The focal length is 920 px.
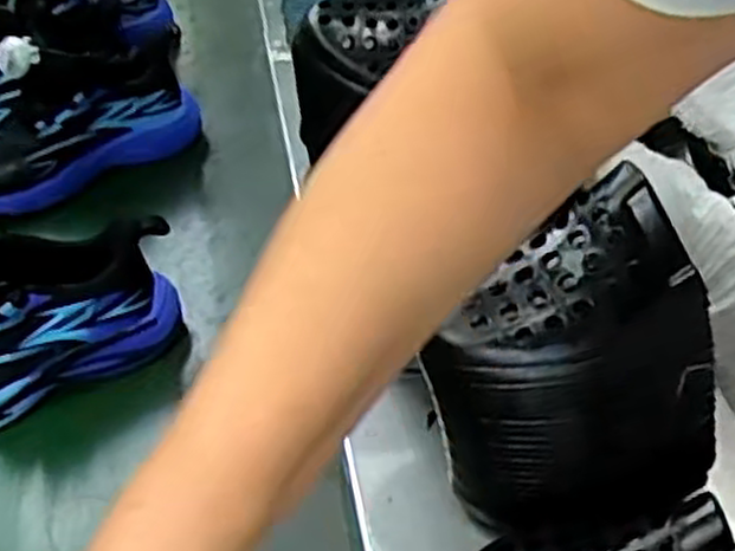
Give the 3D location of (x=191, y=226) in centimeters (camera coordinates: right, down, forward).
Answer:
(-14.4, -4.0, 77.0)

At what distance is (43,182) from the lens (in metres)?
0.794

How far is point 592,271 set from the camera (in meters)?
0.433

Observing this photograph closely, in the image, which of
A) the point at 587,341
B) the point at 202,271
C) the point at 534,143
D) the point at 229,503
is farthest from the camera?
the point at 202,271

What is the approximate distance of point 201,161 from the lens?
0.854 meters

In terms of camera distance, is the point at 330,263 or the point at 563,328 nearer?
the point at 330,263

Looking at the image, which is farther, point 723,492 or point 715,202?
point 715,202

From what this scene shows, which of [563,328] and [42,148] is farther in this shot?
[42,148]

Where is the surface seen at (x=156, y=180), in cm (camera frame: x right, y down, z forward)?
(-18.6, -8.5, 83.9)

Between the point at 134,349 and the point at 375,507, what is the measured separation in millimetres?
214

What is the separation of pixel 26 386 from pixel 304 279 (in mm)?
403

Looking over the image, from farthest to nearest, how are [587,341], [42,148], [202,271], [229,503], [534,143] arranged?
[42,148]
[202,271]
[587,341]
[534,143]
[229,503]

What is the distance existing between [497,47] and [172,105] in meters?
0.596

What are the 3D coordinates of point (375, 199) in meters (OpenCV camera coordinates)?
(0.003, -0.023, 0.274)

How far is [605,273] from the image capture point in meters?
0.430

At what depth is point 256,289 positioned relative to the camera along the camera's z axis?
272mm

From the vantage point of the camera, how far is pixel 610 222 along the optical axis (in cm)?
43.4

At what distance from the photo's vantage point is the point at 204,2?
1.074 meters

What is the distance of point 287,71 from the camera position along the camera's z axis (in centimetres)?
91.1

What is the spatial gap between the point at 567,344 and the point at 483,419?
0.057 meters

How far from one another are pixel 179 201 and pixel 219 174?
1.72 inches

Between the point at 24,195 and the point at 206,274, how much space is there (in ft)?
0.635

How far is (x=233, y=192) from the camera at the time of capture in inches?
32.32
